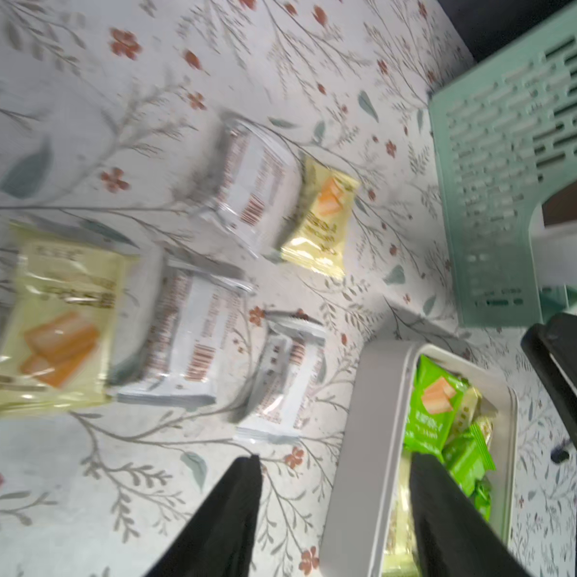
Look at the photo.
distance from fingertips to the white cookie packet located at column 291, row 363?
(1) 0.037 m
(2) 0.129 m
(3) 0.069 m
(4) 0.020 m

(2) 0.129 m

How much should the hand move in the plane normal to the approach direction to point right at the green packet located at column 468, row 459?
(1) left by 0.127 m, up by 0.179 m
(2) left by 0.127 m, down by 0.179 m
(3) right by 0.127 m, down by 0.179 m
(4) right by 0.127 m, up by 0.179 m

(3) right by 0.127 m, down by 0.179 m

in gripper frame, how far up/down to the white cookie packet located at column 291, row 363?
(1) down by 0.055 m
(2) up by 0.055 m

(1) down by 0.055 m

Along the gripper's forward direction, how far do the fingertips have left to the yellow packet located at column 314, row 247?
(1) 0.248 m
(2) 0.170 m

(2) 0.170 m

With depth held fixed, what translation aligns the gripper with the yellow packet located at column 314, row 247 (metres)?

Left by 0.013 m, up by 0.003 m.

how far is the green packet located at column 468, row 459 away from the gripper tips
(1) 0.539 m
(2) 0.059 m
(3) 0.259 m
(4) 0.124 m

(3) 0.259 m

